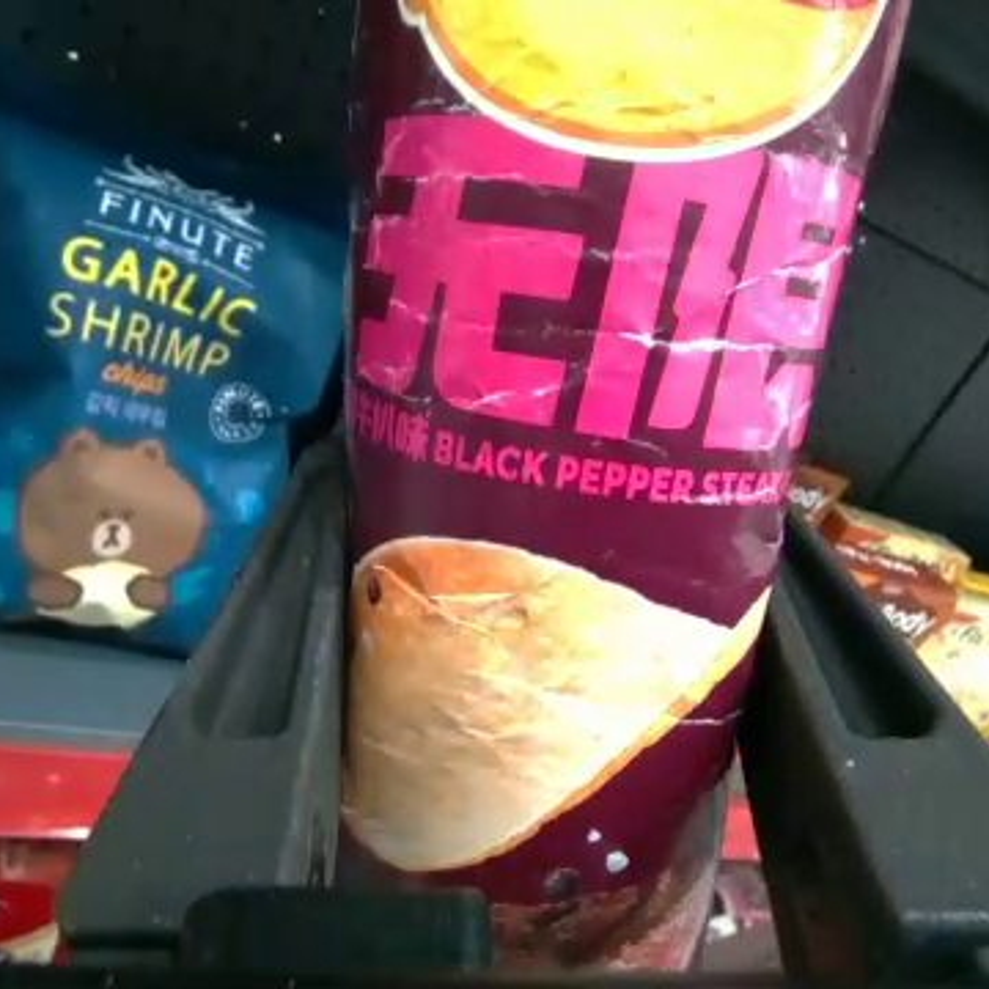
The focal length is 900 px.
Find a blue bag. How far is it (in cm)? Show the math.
Pixel: (103, 385)
Edge pixels: (57, 623), (166, 146)
Span in the image = sqrt((166 - 57)^2 + (623 - 146)^2) = 489 px
True span: about 21.9 cm
Distance from the camera = focal length * true span / span in the image = 900 * 21.9 / 489 = 40.3 cm
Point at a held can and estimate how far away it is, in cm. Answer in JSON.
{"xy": [597, 303], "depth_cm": 7.8}
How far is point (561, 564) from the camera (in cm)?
8.5
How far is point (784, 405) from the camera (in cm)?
8.6
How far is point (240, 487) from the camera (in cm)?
42.5
